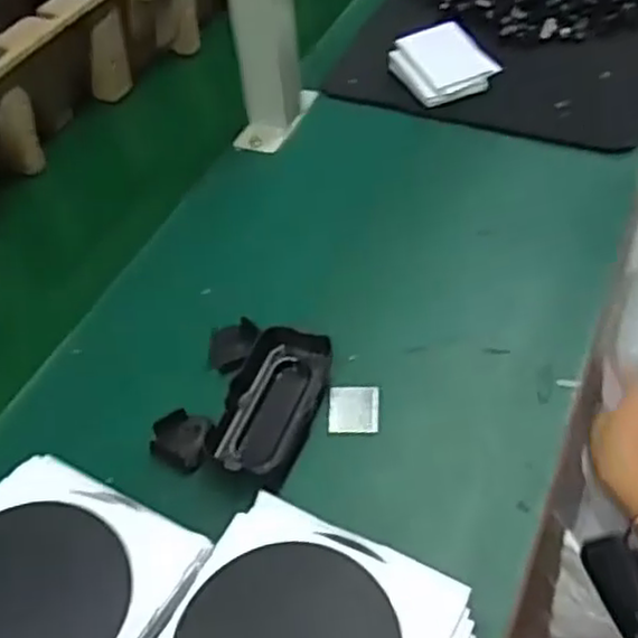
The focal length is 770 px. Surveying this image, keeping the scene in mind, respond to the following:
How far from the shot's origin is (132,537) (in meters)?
0.36

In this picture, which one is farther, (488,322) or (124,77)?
(124,77)

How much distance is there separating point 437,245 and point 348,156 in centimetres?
13.6

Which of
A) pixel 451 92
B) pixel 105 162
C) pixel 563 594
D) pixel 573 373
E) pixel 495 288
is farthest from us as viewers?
pixel 105 162

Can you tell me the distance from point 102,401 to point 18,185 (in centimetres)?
28.5

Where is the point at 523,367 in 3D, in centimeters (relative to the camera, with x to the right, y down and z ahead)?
(13.7, 3.3, 51.2)

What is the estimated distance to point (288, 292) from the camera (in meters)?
0.58

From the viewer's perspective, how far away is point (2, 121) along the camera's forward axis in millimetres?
654

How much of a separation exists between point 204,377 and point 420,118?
33.0 centimetres

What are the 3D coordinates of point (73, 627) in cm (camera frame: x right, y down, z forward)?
(-10.6, 13.3, 33.2)

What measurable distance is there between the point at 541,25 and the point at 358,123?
0.24 metres

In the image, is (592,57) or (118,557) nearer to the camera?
(118,557)

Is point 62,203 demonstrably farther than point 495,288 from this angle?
Yes

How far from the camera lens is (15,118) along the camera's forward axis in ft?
2.18

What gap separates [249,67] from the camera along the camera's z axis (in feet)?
2.20

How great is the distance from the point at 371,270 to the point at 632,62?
1.220ft

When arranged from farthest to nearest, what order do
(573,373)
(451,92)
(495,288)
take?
1. (451,92)
2. (495,288)
3. (573,373)

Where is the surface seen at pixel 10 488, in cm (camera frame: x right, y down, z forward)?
(-14.9, 8.2, 37.7)

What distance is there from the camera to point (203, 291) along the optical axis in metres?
0.58

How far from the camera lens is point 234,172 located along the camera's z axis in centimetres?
67.7

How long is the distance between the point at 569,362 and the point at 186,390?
255mm

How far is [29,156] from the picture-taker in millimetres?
690

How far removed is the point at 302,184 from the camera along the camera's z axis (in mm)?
661
